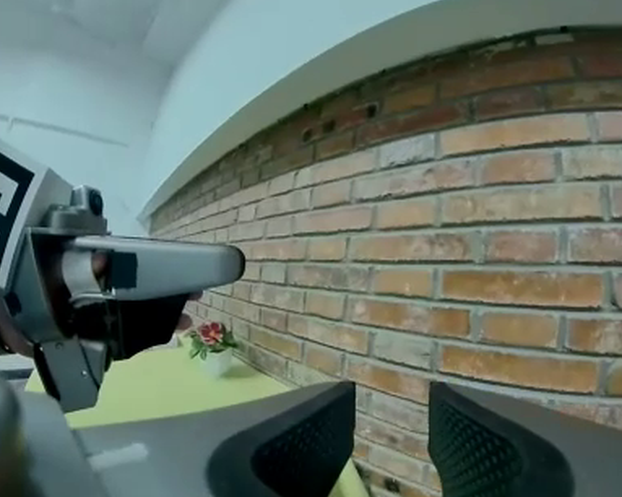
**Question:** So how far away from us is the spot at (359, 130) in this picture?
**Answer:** ~48.7 cm

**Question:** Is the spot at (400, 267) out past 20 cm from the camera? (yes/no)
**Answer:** yes

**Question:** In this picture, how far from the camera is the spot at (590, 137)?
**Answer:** ~17.6 cm

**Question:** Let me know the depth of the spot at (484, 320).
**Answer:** ~27.1 cm

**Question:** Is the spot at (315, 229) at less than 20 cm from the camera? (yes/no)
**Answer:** no

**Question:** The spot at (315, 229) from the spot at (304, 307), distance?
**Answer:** ~17.4 cm

